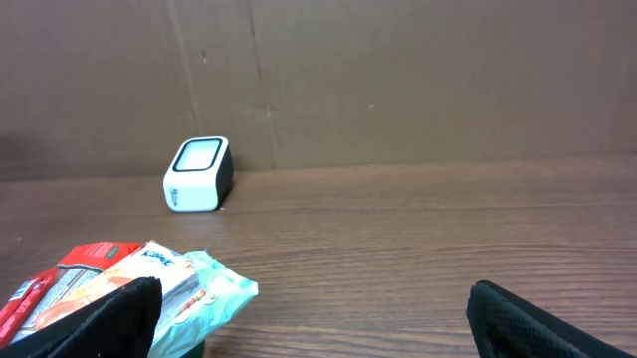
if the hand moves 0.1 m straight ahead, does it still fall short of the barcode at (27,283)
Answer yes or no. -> Yes.
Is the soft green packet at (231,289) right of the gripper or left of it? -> left
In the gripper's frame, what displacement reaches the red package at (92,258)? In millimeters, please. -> left: 263 / down: 169 / forward: 228
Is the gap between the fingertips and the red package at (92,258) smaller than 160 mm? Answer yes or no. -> No.
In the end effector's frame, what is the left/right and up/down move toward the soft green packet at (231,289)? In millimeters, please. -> left: 54 / down: 79
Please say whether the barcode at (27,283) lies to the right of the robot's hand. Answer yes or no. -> No.
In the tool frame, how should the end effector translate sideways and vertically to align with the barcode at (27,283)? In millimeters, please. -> left: 306 / down: 171
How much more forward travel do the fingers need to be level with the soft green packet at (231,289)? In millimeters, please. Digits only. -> 85
